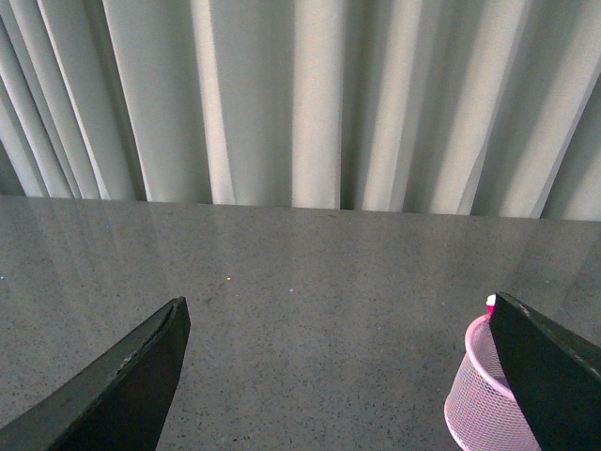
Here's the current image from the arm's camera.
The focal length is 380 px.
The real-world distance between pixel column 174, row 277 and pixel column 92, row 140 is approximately 29.9 centimeters.
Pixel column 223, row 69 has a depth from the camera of 54.4 centimeters.
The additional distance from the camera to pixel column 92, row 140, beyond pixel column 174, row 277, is 11.3 centimeters.
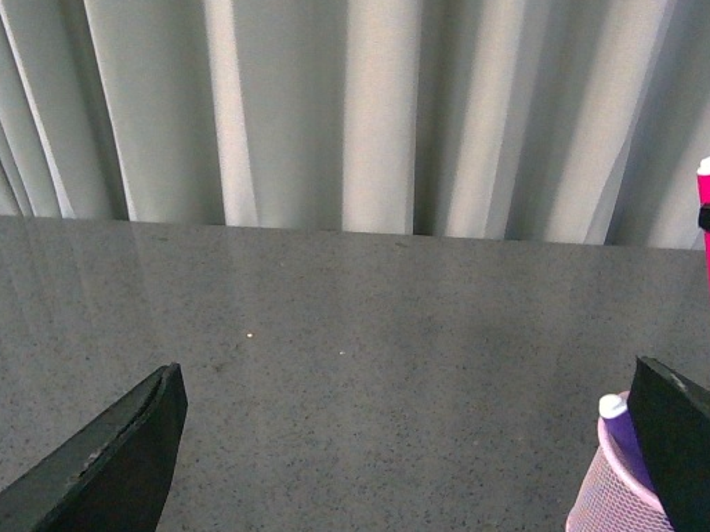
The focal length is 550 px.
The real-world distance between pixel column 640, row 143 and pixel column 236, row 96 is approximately 46.2 centimeters.
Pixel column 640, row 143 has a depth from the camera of 63.9 centimeters.
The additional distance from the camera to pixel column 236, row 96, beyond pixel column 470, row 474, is 19.9 centimeters.
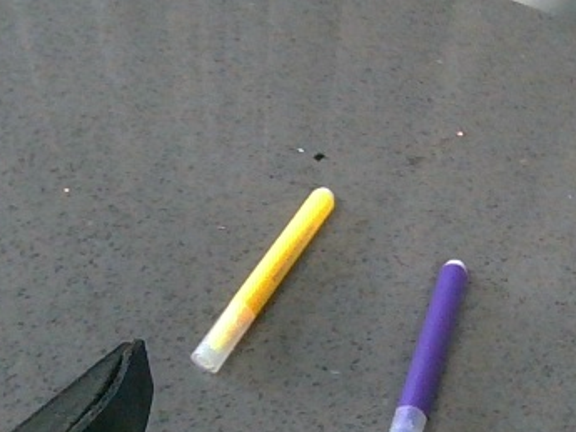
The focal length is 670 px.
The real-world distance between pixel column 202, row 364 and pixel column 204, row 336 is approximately 1.9 centimeters.
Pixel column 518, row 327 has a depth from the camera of 36.0 centimeters.
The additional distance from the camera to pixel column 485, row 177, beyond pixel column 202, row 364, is 10.2 centimeters.
